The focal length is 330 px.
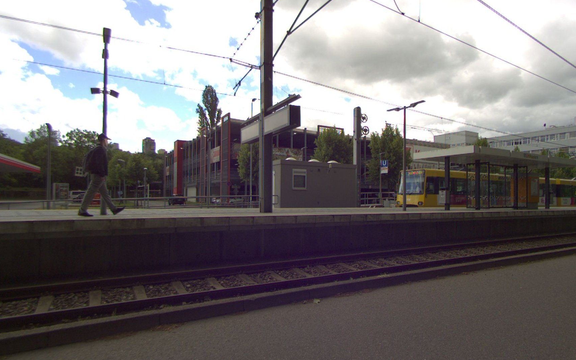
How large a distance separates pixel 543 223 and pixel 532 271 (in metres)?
13.2

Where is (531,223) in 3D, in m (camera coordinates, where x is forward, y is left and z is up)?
(16.29, -11.93, -2.05)

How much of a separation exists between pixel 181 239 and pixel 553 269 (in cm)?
787

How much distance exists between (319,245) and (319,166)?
32.1 ft

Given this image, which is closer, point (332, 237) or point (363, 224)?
point (332, 237)

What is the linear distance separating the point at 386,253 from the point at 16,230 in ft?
26.7

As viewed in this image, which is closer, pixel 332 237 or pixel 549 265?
pixel 549 265

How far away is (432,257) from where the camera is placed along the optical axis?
29.0ft

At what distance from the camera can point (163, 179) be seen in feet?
231

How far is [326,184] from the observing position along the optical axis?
1919cm

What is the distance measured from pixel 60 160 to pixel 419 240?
82.5 meters

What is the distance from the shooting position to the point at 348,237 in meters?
10.2

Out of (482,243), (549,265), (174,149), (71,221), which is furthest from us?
(174,149)

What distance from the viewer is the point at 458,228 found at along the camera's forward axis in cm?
1310

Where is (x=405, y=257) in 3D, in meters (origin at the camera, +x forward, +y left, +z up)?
(8.74, -3.11, -1.97)

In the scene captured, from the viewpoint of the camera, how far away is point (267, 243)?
8615 mm

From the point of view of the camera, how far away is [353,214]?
9373mm

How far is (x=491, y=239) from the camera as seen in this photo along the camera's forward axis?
1183cm

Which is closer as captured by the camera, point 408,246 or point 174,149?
point 408,246

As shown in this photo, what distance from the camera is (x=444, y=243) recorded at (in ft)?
34.0

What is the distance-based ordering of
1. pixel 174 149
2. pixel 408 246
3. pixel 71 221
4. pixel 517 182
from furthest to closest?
pixel 174 149 → pixel 517 182 → pixel 408 246 → pixel 71 221

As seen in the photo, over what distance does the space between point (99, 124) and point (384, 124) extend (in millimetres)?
41861

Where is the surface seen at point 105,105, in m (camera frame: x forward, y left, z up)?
(8.42, 4.64, 1.82)
